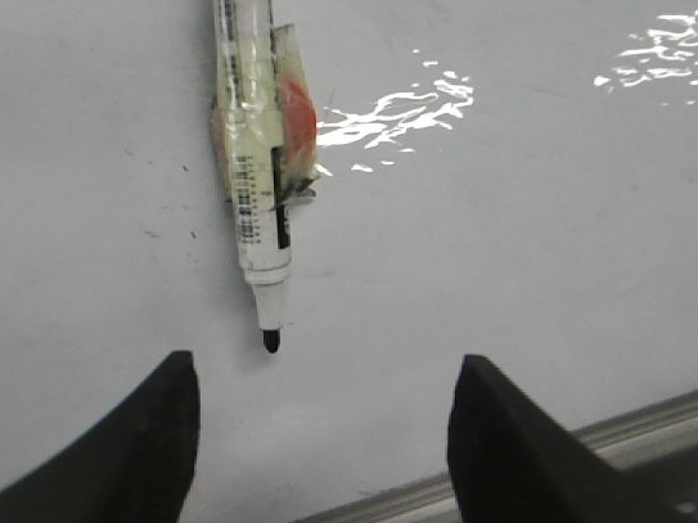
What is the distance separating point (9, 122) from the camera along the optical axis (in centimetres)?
17.5

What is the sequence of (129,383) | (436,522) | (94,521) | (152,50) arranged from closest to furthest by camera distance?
(94,521), (152,50), (129,383), (436,522)

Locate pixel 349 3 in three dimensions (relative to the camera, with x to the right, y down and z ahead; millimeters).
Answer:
(0, -77, 184)

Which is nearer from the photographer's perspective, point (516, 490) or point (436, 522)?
point (516, 490)

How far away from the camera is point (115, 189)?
18.5cm

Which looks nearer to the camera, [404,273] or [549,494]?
[549,494]

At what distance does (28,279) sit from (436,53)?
0.14 metres

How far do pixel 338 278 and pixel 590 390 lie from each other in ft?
0.33

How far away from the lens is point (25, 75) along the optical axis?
0.17m

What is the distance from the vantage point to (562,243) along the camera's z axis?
21.5cm

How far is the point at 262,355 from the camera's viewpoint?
20.4cm

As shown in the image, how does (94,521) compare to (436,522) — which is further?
(436,522)

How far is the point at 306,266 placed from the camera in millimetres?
200

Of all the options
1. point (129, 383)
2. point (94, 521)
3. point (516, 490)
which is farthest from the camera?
point (129, 383)

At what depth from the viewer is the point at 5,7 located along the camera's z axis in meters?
0.17

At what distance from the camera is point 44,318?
0.19 meters

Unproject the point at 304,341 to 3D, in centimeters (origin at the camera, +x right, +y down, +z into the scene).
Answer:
(-1.5, 2.6, 20.6)

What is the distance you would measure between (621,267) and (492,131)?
6.6 cm

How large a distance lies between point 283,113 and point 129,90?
0.05m

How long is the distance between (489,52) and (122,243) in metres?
0.13

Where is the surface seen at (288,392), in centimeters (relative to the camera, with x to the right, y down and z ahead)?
(-2.0, 4.2, 20.9)

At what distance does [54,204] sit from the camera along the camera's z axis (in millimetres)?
182

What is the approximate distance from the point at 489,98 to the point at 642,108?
0.171 ft
